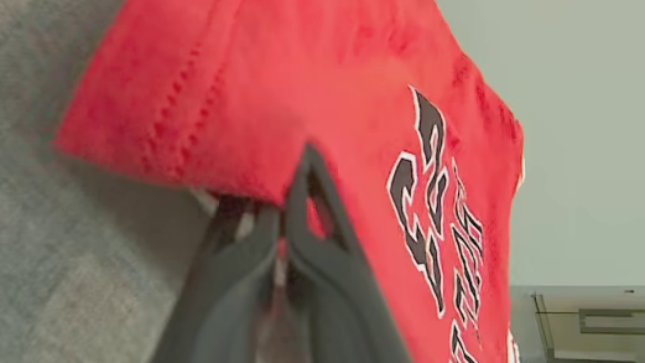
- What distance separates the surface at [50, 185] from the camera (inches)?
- 4in
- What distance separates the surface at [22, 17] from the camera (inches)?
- 4in
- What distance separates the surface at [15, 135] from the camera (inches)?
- 4in
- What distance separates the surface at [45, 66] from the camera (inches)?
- 4in
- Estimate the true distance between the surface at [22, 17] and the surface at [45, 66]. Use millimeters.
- 9mm
